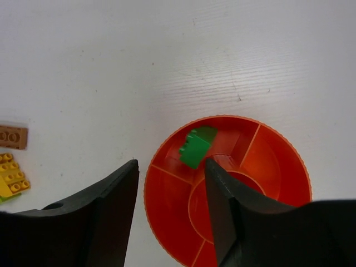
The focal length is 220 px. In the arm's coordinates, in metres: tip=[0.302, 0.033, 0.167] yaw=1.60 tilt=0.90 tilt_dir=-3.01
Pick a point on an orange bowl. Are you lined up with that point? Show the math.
Orange bowl: at (278, 166)
Where the gripper would land if lowered straight down: (183, 155)
Offset right in the picture ≈ 0.104 m
Offset up in the picture ≈ -0.016 m
Picture right, in the arm's axes = (cos(yaw), sin(yaw)) = (cos(1.60), sin(1.60)) = (-0.029, 1.000)
Picture up, in the arm's axes = (-sin(yaw), cos(yaw)) = (-1.000, -0.029)
Move = offset right × picture right + offset up × picture up = 0.104 × (-0.029, 1.000) + (-0.016) × (-1.000, -0.029) = (0.013, 0.104) m
Target = tip + move = (0.302, 0.033) + (0.013, 0.104) = (0.315, 0.137) m
Distance to move = √(0.013² + 0.104²) = 0.105 m
Lined up (within 0.02 m)? 0.105 ≥ 0.02, so no
